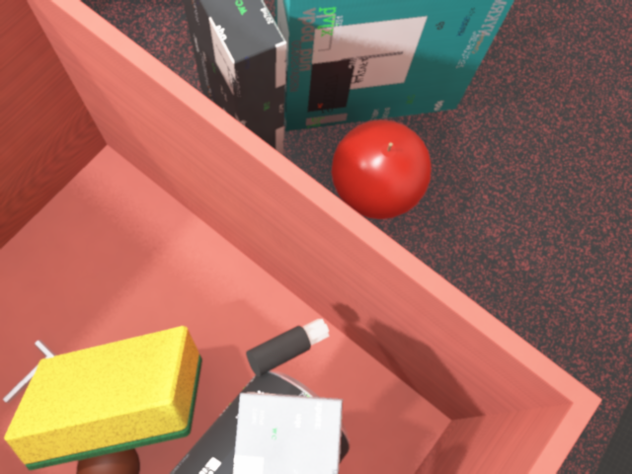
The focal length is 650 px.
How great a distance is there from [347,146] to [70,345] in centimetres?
26.2

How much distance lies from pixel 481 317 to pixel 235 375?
252 millimetres

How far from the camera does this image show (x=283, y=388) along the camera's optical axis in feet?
1.241

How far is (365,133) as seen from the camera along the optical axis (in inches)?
19.73

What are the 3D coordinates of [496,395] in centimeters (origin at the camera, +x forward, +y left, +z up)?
(37.0, -10.2, -9.0)

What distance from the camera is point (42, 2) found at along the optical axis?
358 millimetres

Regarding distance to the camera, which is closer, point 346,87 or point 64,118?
point 64,118

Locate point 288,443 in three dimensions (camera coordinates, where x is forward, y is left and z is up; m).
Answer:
(0.316, 0.013, -0.100)

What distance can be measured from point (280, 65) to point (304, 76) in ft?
0.235

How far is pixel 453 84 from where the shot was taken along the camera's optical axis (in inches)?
21.39

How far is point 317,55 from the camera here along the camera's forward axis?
46.7 cm

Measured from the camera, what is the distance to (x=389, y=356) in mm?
474

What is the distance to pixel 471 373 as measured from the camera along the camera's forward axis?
1.210ft

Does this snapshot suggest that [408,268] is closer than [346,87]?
Yes

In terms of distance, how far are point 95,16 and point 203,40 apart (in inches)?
4.77

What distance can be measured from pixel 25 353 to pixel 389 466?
11.42 inches

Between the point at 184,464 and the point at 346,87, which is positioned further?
the point at 346,87

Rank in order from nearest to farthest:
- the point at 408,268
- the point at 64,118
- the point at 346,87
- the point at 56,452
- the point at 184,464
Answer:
the point at 408,268 → the point at 184,464 → the point at 56,452 → the point at 64,118 → the point at 346,87

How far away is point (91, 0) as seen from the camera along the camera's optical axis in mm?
602

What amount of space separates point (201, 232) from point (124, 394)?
0.161 metres

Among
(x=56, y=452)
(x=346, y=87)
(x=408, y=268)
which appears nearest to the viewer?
(x=408, y=268)

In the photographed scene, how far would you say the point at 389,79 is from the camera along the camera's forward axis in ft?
1.696

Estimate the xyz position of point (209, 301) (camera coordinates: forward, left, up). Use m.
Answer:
(0.520, 0.085, -0.052)
